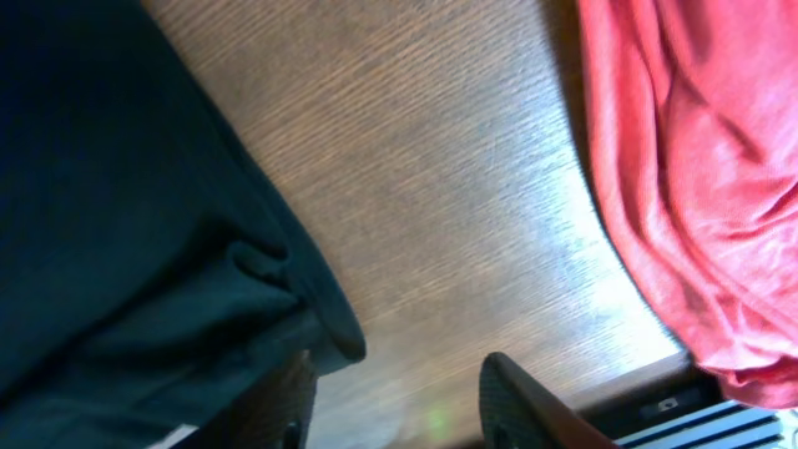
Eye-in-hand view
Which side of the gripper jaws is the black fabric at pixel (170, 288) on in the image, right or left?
Left.
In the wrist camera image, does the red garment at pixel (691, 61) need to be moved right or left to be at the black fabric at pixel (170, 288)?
Left.
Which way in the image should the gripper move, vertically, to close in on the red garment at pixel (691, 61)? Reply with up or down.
Up.
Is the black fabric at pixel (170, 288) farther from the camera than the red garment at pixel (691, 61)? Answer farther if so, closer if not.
Farther.
